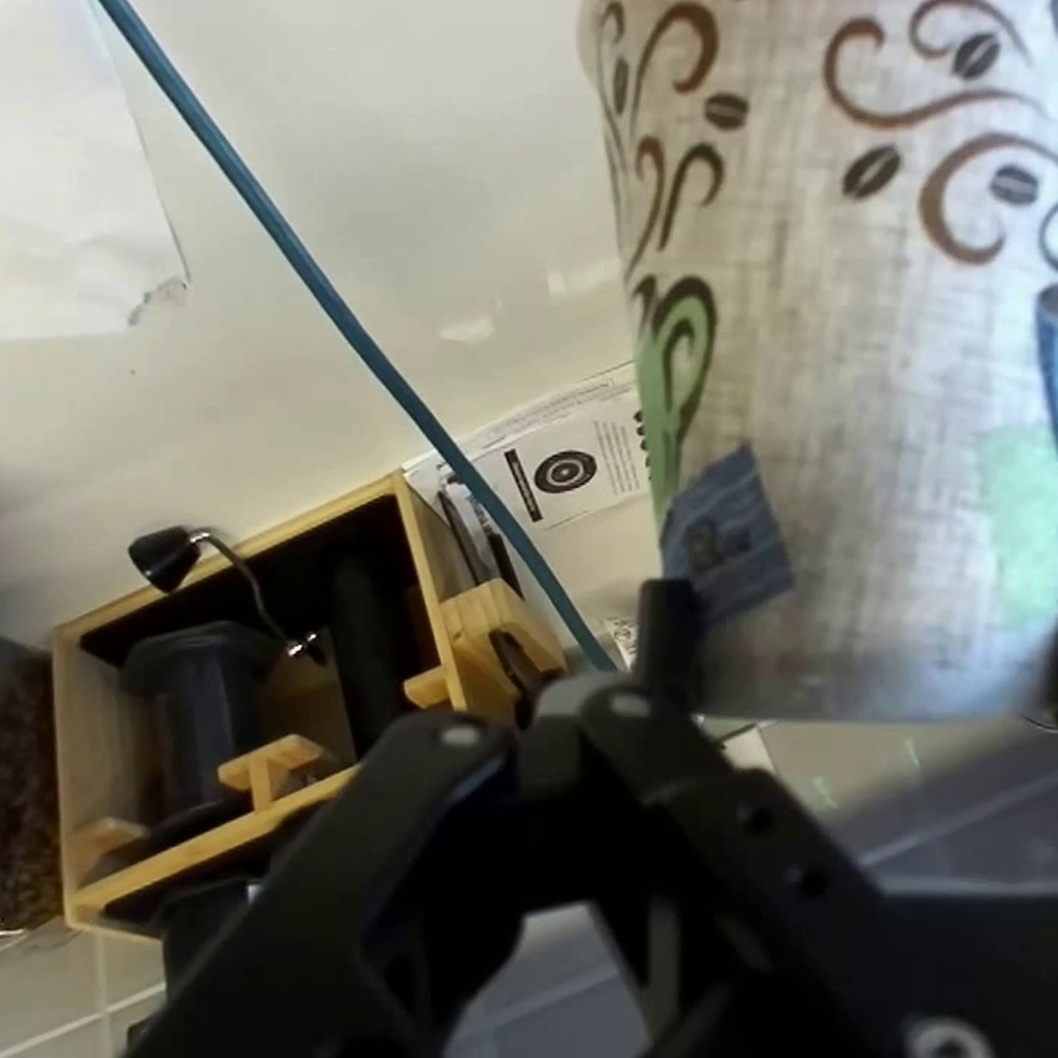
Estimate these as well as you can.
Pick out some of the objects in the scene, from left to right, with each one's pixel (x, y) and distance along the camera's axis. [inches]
wooden organizer box: [106, 739]; 26.5 in
white paper sheet: [567, 456]; 28.7 in

